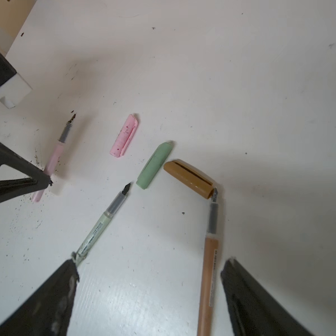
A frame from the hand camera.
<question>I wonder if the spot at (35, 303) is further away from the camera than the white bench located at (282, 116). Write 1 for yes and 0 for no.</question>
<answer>0</answer>
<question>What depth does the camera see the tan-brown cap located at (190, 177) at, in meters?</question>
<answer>It's about 0.200 meters away.</answer>
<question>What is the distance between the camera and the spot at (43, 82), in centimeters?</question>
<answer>The camera is 36.3 centimeters from the spot at (43, 82).</answer>
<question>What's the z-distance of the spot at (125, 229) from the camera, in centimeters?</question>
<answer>About 21.6 centimeters from the camera.</answer>
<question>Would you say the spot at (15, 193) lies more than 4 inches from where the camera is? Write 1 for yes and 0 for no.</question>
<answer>1</answer>
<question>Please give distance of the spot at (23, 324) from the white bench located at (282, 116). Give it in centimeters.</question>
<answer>roughly 23.5 centimeters</answer>
